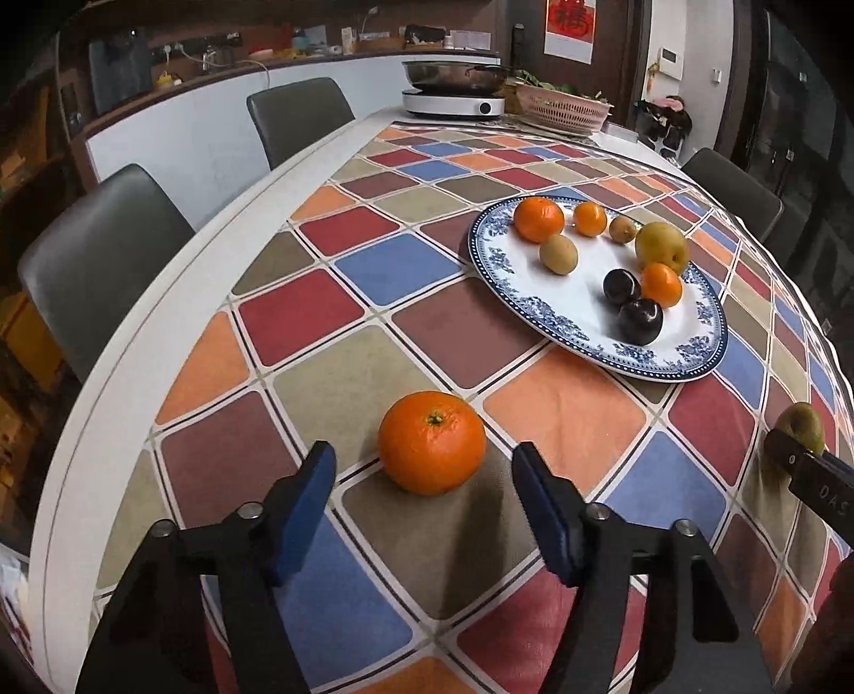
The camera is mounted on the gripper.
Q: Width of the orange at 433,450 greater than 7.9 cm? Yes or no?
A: no
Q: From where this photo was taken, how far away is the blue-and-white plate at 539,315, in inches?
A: About 6.7 in from the camera.
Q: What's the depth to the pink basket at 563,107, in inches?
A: Looks like 19.1 in.
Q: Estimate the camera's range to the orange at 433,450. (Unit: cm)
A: I'd estimate 10.8 cm.
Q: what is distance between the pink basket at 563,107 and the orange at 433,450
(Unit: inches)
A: Roughly 29.2 in.
